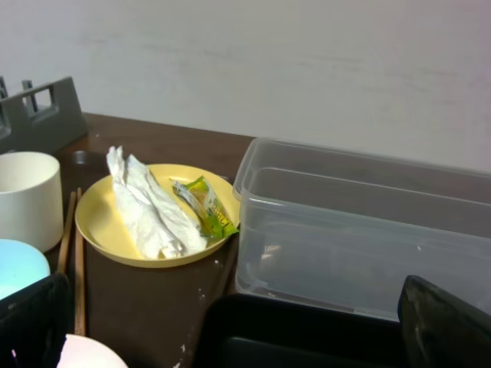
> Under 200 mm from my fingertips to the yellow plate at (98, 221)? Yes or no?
No.
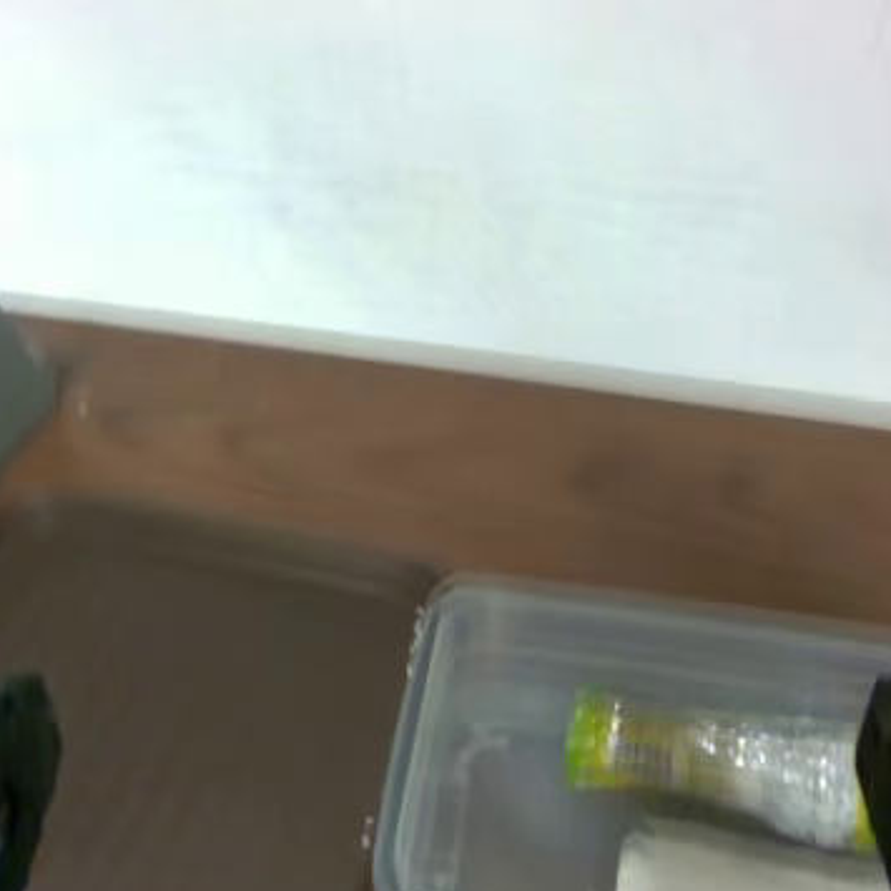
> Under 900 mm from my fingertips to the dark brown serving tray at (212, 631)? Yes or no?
Yes.
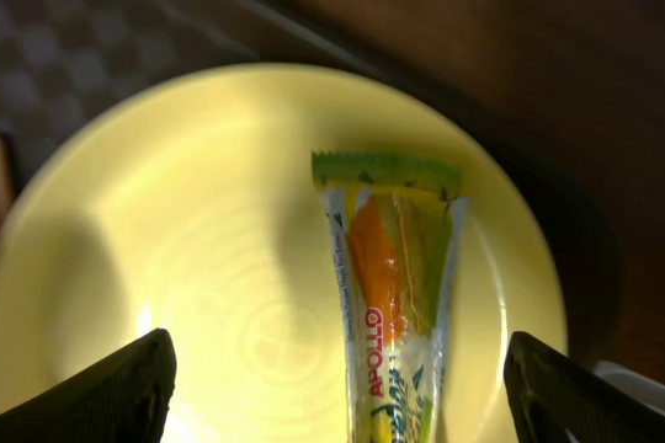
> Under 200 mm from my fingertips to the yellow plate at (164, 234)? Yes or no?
Yes.
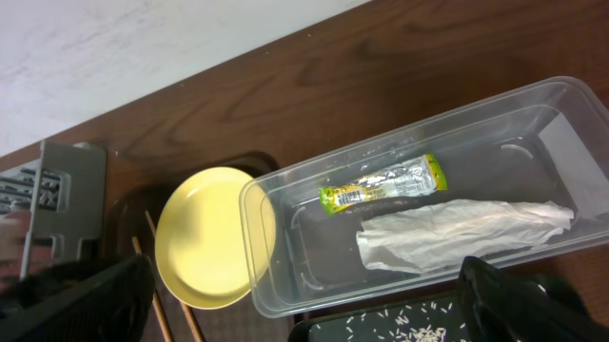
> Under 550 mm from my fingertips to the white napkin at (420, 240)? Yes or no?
Yes.
